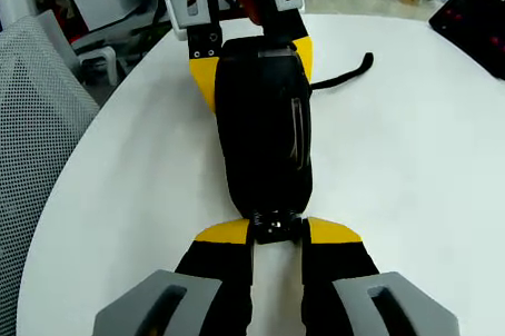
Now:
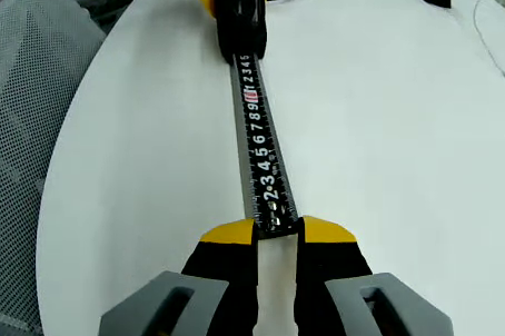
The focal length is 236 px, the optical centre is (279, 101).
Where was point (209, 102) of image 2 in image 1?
hidden
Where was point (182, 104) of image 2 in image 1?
hidden
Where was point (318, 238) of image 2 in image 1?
on the gripper
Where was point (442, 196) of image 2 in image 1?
out of view
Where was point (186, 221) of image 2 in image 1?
out of view
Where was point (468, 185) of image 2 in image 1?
out of view
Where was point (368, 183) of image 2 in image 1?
out of view
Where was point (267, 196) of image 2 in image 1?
out of view
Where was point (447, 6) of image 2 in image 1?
out of view
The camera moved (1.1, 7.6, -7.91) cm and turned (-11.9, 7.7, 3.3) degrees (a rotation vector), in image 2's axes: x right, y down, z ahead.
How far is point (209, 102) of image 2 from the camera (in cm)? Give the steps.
Match in image 1: hidden, so can't triangulate
Depth by eye ≈ 18.9 cm
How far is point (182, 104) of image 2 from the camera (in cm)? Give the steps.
Match in image 1: hidden, so can't triangulate
Depth by eye ≈ 18.7 cm
